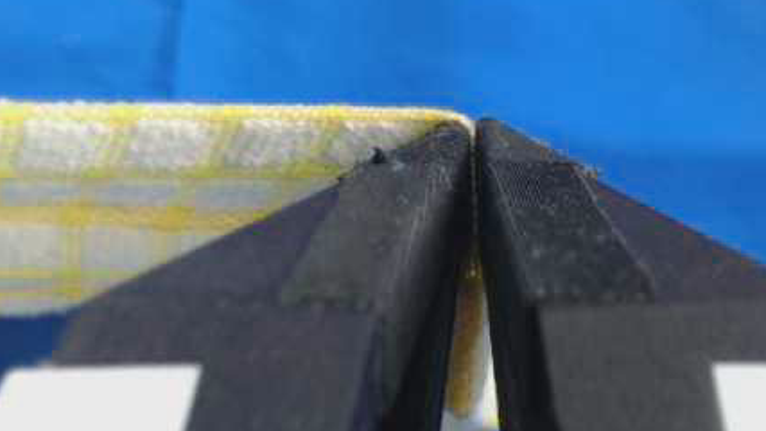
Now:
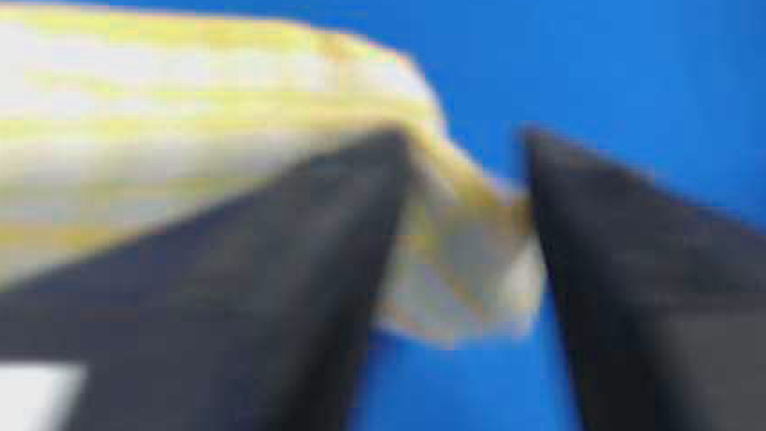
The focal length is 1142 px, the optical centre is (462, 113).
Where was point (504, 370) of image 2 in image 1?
out of view
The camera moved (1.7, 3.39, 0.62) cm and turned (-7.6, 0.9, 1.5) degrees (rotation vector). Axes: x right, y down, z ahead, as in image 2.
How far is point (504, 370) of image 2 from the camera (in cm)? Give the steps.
Match in image 1: out of view, so can't triangulate
Depth by eye ≈ 23.9 cm
